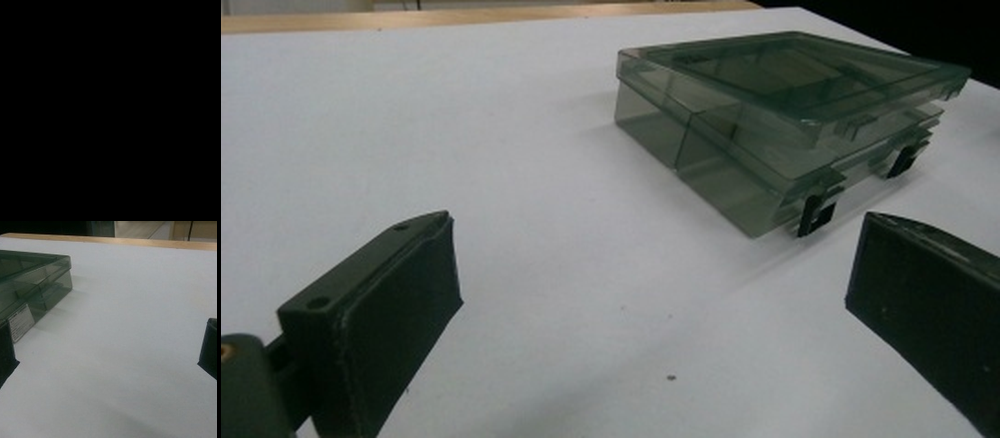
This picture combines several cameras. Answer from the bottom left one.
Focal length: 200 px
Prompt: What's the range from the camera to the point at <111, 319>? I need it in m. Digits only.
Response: 0.231

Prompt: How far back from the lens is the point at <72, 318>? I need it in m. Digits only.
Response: 0.238

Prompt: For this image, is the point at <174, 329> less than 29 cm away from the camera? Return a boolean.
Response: True

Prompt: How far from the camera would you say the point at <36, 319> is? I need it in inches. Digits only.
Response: 9.2

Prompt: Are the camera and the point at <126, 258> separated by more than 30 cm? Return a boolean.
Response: True

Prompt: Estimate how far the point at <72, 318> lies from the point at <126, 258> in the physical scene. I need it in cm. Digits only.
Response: 18.2

